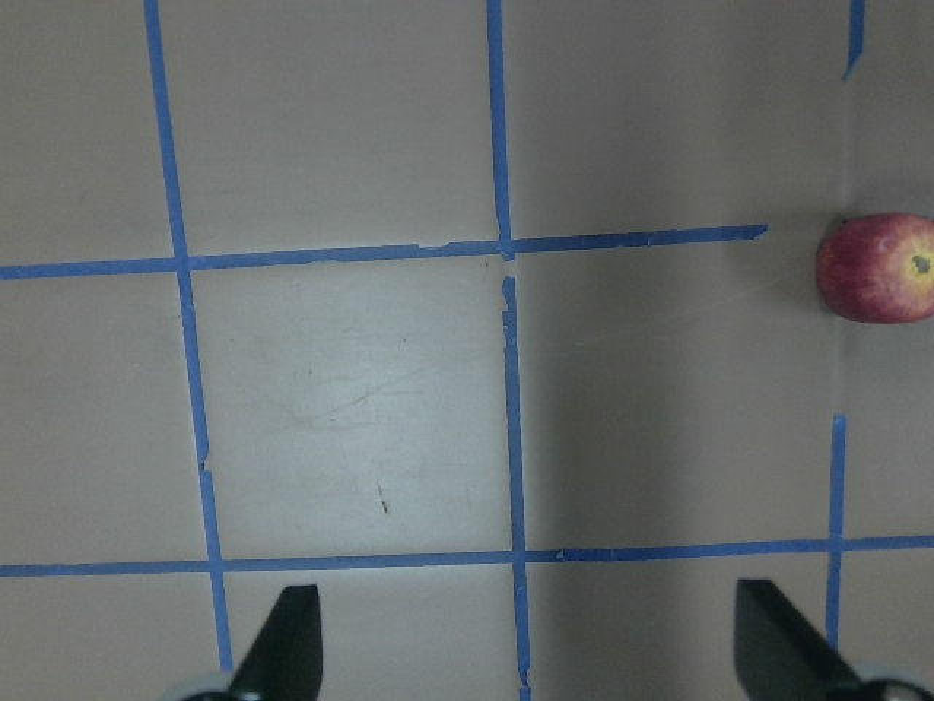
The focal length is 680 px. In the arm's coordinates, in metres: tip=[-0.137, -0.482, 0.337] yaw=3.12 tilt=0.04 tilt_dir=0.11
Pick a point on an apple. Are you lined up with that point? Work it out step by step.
Apple: pixel (877, 259)
Spot straight below the gripper: (508, 375)
Offset right in the picture ~ 0.231 m
Offset up in the picture ~ 0.080 m
Picture right, in the arm's axes = (cos(yaw), sin(yaw)) = (cos(3.12), sin(3.12)) = (-1.000, 0.022)
Picture up, in the arm's axes = (-sin(yaw), cos(yaw)) = (-0.022, -1.000)
Move = offset right * picture right + offset up * picture up = 0.231 * (-1.000, 0.022) + 0.080 * (-0.022, -1.000) = (-0.233, -0.075) m
New position = tip + move = (-0.137, -0.482) + (-0.233, -0.075) = (-0.370, -0.557) m
Distance to move = sqrt((-0.233)**2 + (-0.075)**2) = 0.245 m
Lined up (within 0.02 m)? 0.245 >= 0.02, so no
